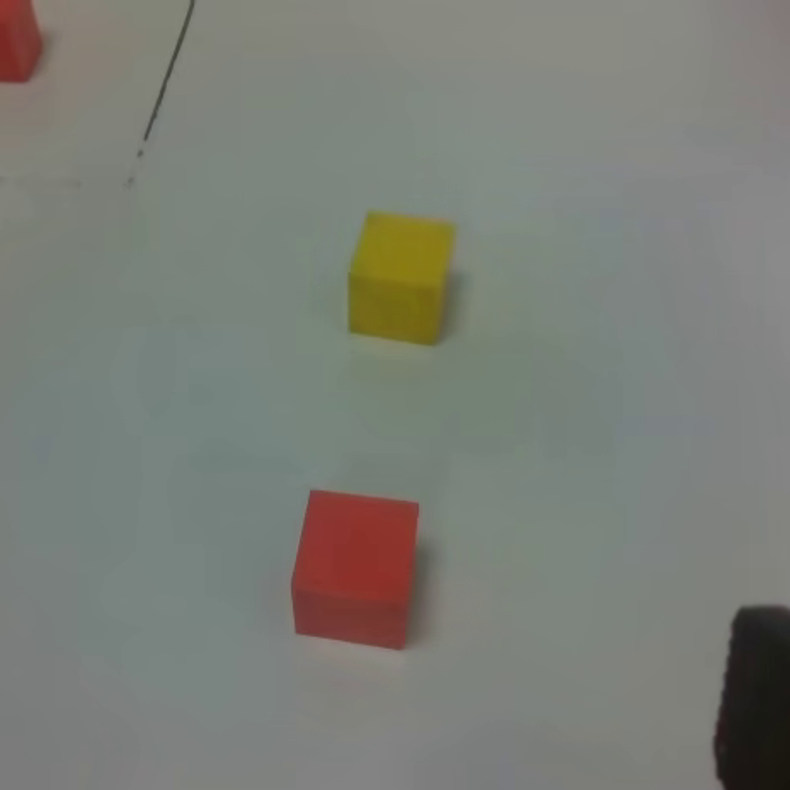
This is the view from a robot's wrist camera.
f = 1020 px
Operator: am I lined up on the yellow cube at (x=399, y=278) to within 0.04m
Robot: no
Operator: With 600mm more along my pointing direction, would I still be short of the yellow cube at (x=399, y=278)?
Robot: no
